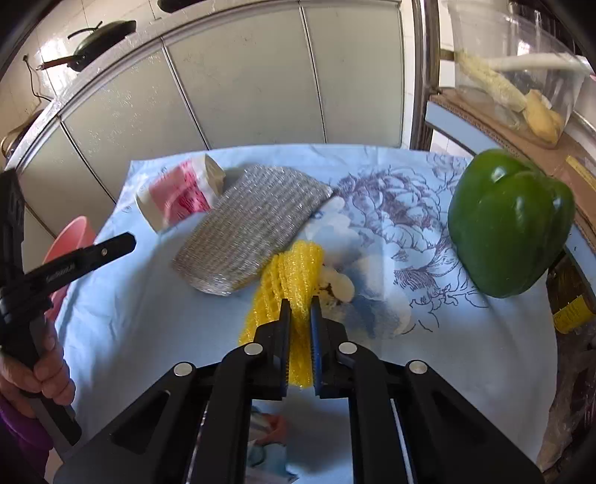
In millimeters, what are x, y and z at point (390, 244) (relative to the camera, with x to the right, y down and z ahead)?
(65, -1, 153)

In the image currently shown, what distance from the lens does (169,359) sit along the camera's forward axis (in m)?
0.13

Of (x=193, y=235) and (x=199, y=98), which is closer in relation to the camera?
(x=193, y=235)

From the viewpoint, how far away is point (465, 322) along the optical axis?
0.358 feet

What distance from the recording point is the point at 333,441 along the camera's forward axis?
0.292ft

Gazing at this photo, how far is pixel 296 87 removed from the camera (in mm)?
589

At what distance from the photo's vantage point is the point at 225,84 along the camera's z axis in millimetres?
510

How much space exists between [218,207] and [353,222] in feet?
0.38

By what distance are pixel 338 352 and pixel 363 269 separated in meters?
0.08

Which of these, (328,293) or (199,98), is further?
(199,98)

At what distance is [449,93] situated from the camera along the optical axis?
0.22m

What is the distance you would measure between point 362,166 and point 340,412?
0.19 meters

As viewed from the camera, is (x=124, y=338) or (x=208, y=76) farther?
(x=208, y=76)

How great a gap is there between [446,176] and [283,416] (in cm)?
21.4

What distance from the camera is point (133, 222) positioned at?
22.6 centimetres

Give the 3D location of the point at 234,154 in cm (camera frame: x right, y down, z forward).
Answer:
(-7.4, -10.3, 23.9)

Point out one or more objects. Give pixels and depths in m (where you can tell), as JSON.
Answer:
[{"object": "green pepper", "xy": [510, 223]}, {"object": "blue flowered cloth", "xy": [149, 317], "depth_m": 0.153}, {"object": "yellow foam net", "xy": [294, 276]}]

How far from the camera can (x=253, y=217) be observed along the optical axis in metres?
0.18
